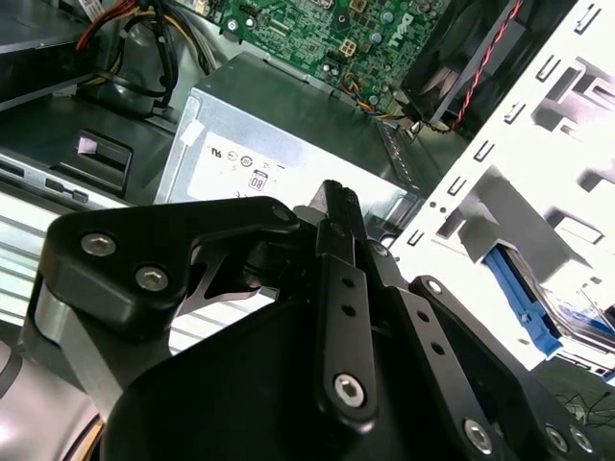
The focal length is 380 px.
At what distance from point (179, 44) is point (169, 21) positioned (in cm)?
2.0

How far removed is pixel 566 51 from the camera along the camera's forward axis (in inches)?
6.47

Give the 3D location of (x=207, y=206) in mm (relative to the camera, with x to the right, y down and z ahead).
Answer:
(-27, -6, 102)

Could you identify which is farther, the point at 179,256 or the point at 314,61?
the point at 314,61

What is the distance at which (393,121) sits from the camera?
0.343 m

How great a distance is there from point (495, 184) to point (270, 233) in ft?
1.116

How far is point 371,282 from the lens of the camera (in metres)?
0.110

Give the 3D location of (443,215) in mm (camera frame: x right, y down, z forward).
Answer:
(76, -7, 211)

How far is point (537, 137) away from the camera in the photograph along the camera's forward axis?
0.353m

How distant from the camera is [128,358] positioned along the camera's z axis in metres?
0.068

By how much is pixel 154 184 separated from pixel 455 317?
0.230 metres

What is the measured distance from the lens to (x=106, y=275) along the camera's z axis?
6.9 cm

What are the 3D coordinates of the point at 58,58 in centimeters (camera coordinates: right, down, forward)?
(-17.6, -12.0, 26.5)

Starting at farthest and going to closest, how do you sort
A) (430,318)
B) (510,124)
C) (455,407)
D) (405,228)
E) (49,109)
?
1. (49,109)
2. (405,228)
3. (510,124)
4. (430,318)
5. (455,407)

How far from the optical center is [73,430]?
375 millimetres

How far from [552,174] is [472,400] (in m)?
0.377

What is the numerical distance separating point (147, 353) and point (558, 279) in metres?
0.285

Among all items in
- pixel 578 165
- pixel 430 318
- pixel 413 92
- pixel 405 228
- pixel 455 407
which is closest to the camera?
pixel 455 407

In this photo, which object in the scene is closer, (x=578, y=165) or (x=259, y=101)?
(x=259, y=101)

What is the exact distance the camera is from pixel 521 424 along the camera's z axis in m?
0.079

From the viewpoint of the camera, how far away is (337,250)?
0.110 metres

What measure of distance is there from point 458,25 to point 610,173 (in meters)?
0.266
